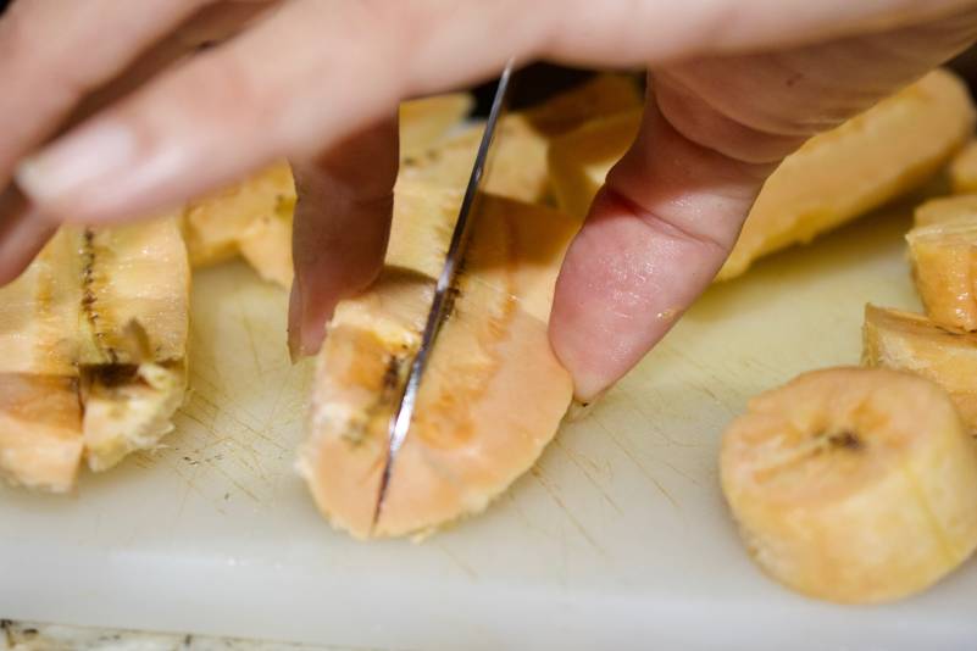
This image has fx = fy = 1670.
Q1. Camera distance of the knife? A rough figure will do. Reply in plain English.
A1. Measured from the camera, the knife is 0.31 m away.

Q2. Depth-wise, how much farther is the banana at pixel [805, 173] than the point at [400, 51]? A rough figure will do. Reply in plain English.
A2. The difference in camera distance, the banana at pixel [805, 173] minus the point at [400, 51], is 0.13 m.

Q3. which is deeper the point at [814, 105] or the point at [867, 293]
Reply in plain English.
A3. Between the point at [814, 105] and the point at [867, 293], the one lying at greater depth is the point at [867, 293].

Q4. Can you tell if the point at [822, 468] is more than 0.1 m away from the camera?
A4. Yes

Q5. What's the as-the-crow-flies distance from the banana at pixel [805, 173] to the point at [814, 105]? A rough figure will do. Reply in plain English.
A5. The vector from the banana at pixel [805, 173] to the point at [814, 105] has a length of 0.08 m.

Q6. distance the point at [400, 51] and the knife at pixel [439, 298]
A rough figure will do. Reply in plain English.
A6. The estimated distance from the knife at pixel [439, 298] to the point at [400, 51] is 0.08 m.

